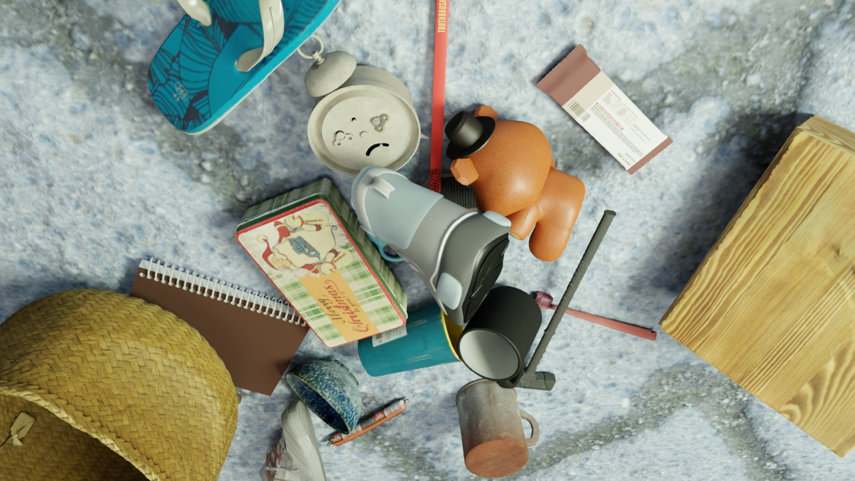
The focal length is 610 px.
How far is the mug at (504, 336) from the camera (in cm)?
74.1
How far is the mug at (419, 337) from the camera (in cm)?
76.6
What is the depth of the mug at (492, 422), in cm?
85.9
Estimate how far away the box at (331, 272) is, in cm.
69.5
